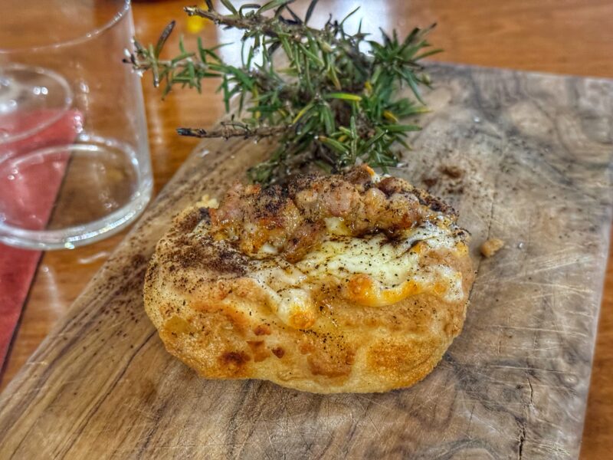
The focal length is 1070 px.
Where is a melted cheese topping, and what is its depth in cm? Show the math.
Position in the image: (358, 271)
Opposite edges: (247, 275), (466, 250)
Span in pixels = √((466 − 247)² + (275 − 250)²) = 220 px
True span ≈ 6.4 cm
Distance = focal length × true span / span in pixels = 1070 × 6.4 / 220 = 31.1 cm
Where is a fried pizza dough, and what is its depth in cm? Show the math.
Position in the image: (314, 284)
Opposite edges: (144, 290), (473, 277)
Span in pixels = √((473 − 144)² + (290 − 277)²) = 329 px
True span ≈ 9.7 cm
Distance = focal length × true span / span in pixels = 1070 × 9.7 / 329 = 31.5 cm
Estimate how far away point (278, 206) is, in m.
0.322
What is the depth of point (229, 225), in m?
0.326
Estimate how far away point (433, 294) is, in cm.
30.9
